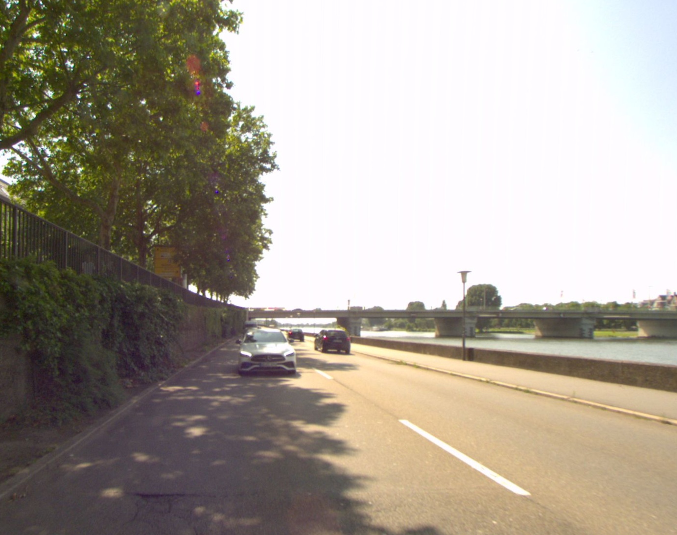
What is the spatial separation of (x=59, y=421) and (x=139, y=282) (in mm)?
8967

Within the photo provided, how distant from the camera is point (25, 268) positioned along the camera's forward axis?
578 cm

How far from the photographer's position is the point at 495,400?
1140cm

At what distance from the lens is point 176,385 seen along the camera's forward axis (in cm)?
1162

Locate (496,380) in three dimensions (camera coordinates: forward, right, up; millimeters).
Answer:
(15653, 4931, -3767)

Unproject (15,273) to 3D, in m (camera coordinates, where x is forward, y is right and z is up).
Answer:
(5.75, -4.74, -0.04)

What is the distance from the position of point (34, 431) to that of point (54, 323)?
185cm

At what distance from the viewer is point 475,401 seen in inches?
438

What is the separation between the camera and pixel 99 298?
9.30m

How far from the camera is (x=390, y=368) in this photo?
68.2 ft

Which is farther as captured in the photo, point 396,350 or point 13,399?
point 396,350

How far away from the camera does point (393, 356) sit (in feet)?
92.1

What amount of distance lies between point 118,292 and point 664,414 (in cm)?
1187

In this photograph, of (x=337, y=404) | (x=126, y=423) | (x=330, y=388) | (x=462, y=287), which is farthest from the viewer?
(x=462, y=287)

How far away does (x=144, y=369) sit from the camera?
11.4 metres

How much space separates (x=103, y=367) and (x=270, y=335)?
924cm

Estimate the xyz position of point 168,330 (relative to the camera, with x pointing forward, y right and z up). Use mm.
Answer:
(14697, -6027, -2161)

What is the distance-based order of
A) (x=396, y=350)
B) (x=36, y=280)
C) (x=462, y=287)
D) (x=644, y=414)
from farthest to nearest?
(x=396, y=350)
(x=462, y=287)
(x=644, y=414)
(x=36, y=280)

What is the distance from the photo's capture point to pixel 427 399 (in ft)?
36.0

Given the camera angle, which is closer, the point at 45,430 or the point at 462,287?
the point at 45,430

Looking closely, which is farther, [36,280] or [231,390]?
[231,390]

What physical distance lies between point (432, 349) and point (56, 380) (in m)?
20.2

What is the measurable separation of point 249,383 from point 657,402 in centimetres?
973
